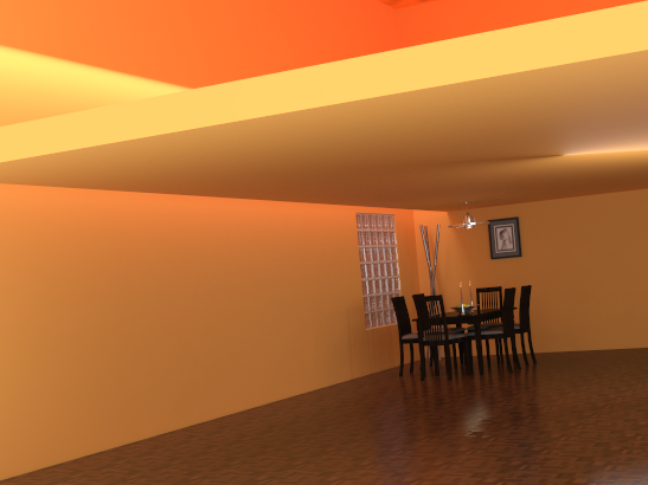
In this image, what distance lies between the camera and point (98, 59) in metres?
7.43

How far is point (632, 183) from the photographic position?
10.5 m

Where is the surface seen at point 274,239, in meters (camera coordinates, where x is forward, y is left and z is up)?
(9.47, 0.45, 0.02)

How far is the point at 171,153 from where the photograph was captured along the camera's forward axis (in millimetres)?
5220

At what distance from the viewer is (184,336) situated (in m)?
8.03

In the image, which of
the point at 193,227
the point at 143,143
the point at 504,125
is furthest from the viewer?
the point at 193,227

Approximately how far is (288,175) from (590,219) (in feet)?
19.2

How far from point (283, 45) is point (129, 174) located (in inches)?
172

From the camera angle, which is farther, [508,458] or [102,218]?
[102,218]

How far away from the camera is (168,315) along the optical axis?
7875 mm

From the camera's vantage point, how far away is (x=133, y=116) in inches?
183

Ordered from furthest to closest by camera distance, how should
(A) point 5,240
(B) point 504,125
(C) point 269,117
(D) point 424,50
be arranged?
(A) point 5,240 > (B) point 504,125 > (C) point 269,117 > (D) point 424,50

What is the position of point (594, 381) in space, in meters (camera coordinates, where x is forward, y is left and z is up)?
(8.68, -2.23, -1.15)

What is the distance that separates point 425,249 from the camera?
12.2 m

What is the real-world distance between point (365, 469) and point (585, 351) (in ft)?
21.5

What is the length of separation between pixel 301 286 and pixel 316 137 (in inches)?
189

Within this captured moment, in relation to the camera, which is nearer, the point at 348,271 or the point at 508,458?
the point at 508,458

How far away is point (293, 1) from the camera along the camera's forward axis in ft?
33.7

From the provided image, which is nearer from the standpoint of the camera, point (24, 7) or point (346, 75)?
point (346, 75)

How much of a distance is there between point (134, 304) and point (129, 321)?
0.44 ft

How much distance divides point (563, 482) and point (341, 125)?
1923 mm

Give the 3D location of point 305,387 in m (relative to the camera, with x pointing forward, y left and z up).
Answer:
(9.72, 0.18, -1.35)

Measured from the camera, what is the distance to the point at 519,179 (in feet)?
28.5
